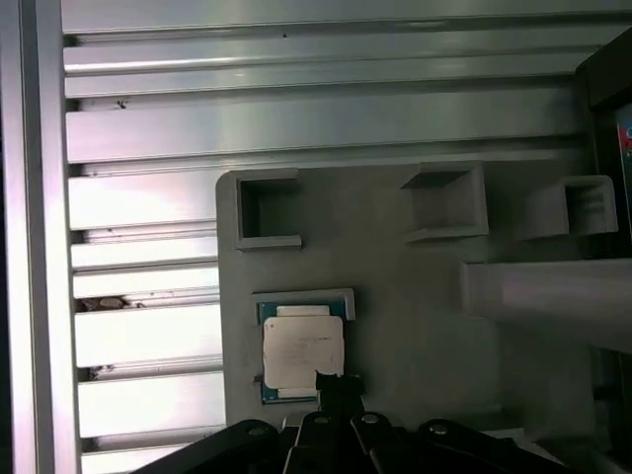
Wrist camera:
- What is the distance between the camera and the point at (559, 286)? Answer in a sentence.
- In this image, the depth of the point at (559, 286) is roughly 14.5 centimeters.
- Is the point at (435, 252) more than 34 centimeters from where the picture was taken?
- No.
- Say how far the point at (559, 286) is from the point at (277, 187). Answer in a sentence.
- The estimated distance from the point at (277, 187) to the point at (559, 286) is 13.7 centimeters.
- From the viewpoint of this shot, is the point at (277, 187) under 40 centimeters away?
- Yes.
